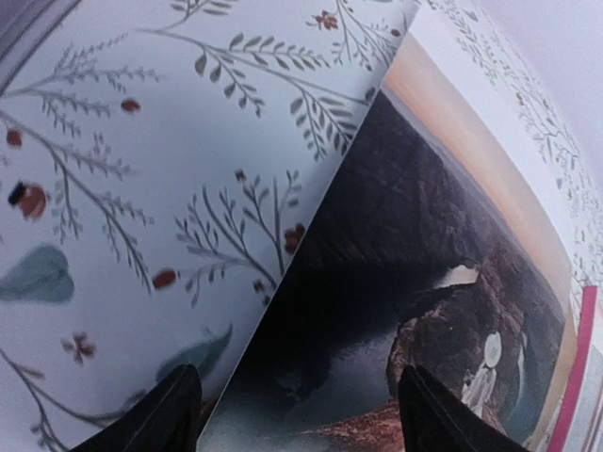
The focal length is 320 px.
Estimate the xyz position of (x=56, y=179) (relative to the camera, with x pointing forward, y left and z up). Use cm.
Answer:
(8.4, 7.9, 1.4)

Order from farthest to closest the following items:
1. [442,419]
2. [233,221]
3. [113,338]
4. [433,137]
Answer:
[433,137]
[233,221]
[113,338]
[442,419]

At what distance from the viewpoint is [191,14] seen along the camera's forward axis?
0.365ft

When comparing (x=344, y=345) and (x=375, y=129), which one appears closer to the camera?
(x=344, y=345)

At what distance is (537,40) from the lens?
260mm

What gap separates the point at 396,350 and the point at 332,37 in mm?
154

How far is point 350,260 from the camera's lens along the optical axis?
12.9 centimetres

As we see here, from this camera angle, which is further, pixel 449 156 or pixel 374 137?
pixel 449 156

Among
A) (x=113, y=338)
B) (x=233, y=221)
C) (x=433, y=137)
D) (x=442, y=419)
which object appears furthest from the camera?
(x=433, y=137)

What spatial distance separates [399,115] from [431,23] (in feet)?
0.345

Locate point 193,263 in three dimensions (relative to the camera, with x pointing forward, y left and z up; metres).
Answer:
(0.102, 0.035, -0.014)

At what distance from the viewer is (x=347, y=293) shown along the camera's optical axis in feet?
0.416

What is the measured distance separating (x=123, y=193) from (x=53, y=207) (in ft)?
0.083

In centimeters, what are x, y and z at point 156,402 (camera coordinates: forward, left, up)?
(6.8, 3.6, -4.7)

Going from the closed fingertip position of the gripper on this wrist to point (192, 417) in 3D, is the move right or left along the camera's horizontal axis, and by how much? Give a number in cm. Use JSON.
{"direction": "left", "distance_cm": 3.4}

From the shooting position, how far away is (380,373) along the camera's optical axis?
12.9cm

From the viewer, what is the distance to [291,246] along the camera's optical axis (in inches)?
4.66

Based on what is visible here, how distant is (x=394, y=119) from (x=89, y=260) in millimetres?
146

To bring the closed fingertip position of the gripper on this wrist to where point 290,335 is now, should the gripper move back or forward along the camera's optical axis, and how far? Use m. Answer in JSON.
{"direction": "forward", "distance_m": 0.020}

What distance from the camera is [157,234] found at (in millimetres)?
98

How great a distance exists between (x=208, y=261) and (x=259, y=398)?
0.176ft

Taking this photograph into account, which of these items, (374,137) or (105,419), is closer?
(105,419)

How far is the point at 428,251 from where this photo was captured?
0.150 meters

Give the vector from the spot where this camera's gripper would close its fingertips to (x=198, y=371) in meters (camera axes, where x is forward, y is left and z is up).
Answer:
(0.004, 0.034, 0.001)

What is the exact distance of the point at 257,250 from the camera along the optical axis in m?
0.113

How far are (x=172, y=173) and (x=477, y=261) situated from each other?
0.548 ft

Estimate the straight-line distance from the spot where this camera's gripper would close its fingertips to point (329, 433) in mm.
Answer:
44
